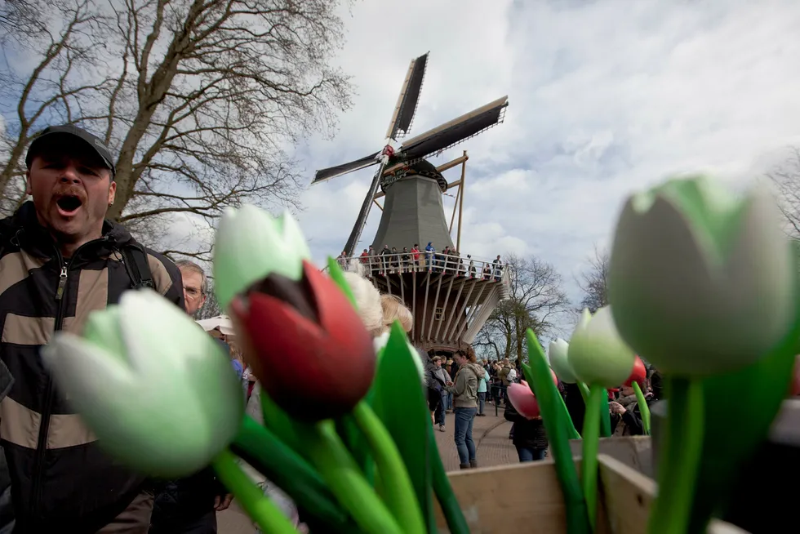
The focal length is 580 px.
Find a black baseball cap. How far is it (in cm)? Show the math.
Pixel: (80, 135)
Endpoints: (34, 137), (110, 150)
Span in the image = sqrt((110 - 34)^2 + (150 - 137)^2) = 77 px
Physical span: about 18.0 cm
Distance from the camera = focal length * physical span / span in the image = 580 * 18.0 / 77 = 135.6 cm
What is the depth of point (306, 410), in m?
0.505
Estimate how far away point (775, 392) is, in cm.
47.1
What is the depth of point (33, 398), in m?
1.276
